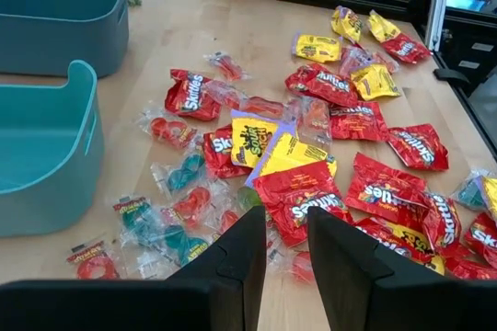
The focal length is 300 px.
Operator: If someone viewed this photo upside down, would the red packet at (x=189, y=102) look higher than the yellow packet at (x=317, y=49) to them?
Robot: yes
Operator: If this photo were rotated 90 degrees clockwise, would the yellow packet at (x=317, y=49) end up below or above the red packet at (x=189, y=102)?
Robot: below
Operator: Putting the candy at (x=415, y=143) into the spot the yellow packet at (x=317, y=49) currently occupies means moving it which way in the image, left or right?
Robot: left
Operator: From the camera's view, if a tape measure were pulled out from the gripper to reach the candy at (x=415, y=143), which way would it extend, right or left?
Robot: right
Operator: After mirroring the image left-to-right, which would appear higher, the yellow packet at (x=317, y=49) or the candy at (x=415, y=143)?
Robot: the yellow packet
